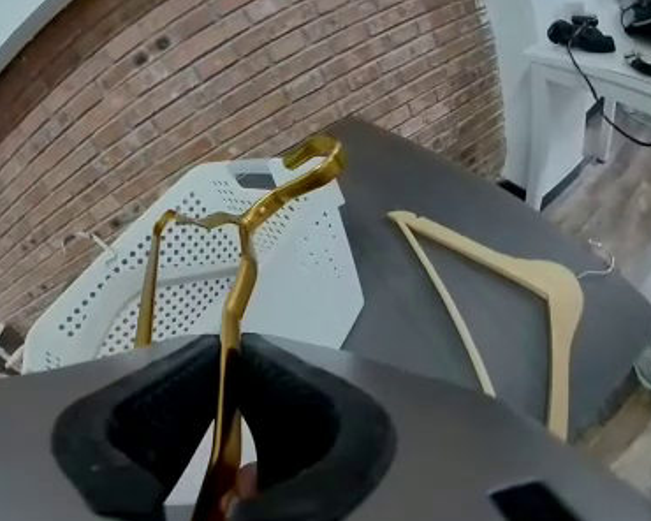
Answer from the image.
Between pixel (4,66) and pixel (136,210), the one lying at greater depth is pixel (136,210).
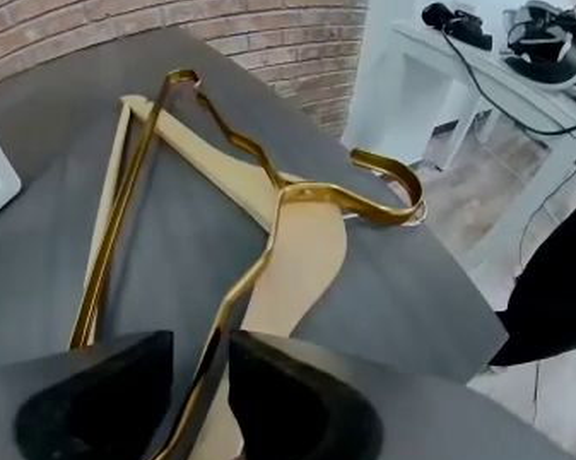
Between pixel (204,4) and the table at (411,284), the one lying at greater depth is pixel (204,4).
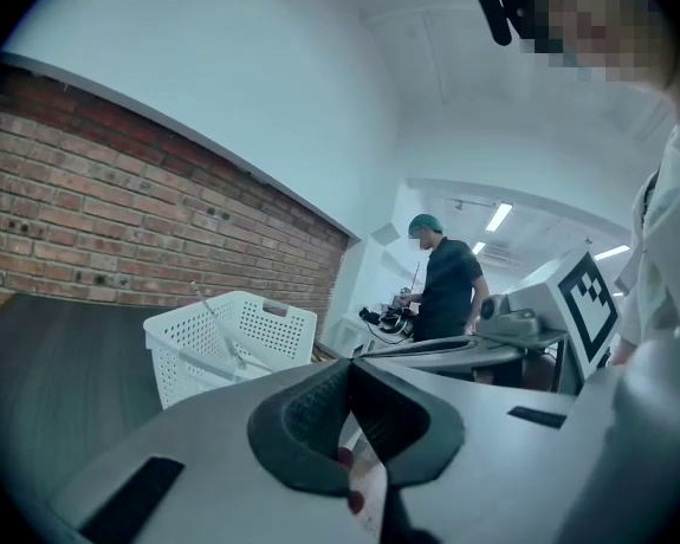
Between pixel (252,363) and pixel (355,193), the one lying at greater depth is pixel (355,193).
